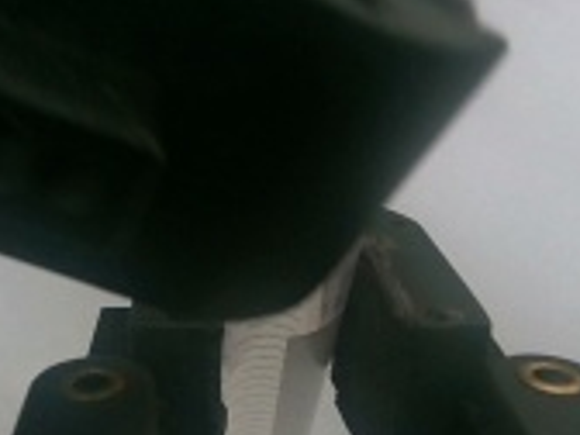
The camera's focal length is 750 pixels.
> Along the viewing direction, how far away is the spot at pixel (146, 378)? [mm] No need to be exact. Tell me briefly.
The depth of the spot at pixel (146, 378) is 81 mm.
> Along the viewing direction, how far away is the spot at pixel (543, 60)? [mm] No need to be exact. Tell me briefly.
The depth of the spot at pixel (543, 60) is 326 mm.
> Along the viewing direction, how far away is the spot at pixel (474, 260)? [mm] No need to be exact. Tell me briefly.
The depth of the spot at pixel (474, 260) is 243 mm.
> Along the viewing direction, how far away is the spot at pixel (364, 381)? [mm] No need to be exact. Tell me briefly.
The depth of the spot at pixel (364, 381) is 101 mm.
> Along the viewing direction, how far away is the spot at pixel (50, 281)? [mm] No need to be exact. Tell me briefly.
The depth of the spot at pixel (50, 281) is 228 mm.
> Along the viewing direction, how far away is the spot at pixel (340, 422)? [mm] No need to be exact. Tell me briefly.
The depth of the spot at pixel (340, 422) is 200 mm.
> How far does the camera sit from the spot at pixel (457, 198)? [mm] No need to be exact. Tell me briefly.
In camera coordinates, the spot at pixel (457, 198) has a depth of 263 mm.
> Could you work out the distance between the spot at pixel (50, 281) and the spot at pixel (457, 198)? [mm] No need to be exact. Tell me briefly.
Going straight from the spot at pixel (50, 281) to the spot at pixel (457, 198) covers 138 mm.
